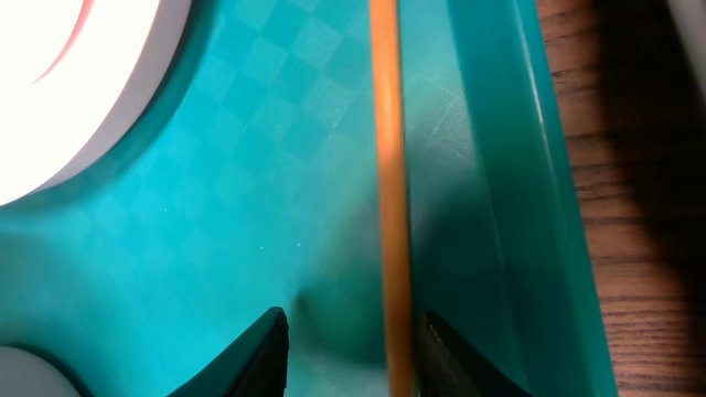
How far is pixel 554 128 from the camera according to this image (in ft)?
0.253

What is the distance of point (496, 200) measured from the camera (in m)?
0.092

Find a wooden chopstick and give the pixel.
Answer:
[384,165]

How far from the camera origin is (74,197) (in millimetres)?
136

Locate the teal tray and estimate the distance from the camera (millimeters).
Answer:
(485, 165), 93 millimeters

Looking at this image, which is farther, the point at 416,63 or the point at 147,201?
the point at 147,201

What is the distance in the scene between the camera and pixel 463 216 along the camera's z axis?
0.314 ft

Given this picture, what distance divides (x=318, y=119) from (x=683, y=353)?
0.110 meters

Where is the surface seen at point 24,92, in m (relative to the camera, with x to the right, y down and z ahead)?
(-0.114, -0.037, 0.124)

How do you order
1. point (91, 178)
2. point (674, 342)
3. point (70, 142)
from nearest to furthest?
point (674, 342) → point (70, 142) → point (91, 178)

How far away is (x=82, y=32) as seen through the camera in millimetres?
118

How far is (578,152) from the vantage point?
0.091m

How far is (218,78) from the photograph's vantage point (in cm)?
11.6

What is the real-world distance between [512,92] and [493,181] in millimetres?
22

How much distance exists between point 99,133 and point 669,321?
16.3 centimetres

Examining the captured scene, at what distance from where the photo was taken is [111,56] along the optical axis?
108 mm

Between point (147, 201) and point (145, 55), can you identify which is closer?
point (145, 55)

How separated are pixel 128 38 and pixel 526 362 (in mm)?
144

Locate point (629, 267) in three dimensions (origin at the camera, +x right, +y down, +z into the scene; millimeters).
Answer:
(69, 18, 88)
